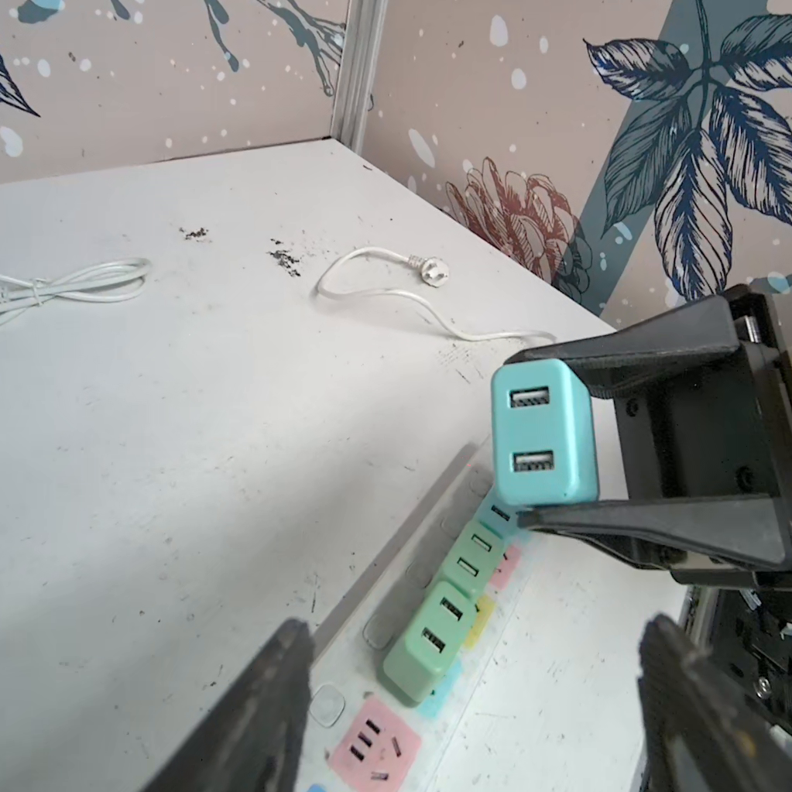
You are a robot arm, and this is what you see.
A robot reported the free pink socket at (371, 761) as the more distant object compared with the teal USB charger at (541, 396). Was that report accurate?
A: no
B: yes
B
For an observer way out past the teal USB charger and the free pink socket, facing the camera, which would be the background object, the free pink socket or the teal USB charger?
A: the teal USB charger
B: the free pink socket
A
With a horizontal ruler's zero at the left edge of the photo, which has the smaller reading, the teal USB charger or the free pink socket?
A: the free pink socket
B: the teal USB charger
A
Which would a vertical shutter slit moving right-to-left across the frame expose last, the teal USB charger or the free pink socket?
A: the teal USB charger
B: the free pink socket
B
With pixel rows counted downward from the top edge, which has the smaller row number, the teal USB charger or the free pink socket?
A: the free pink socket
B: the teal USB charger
B
